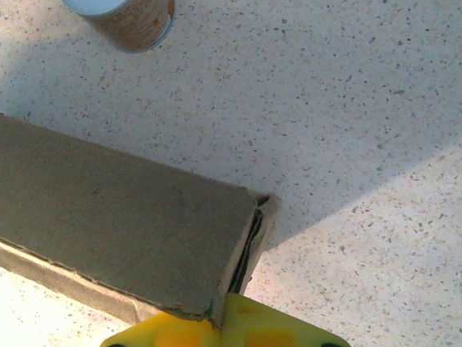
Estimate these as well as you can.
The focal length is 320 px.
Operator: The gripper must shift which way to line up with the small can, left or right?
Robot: Left.
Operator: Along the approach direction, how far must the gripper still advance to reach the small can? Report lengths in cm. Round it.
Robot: About 22 cm.
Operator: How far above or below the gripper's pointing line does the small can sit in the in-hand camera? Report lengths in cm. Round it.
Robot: Up 8 cm.
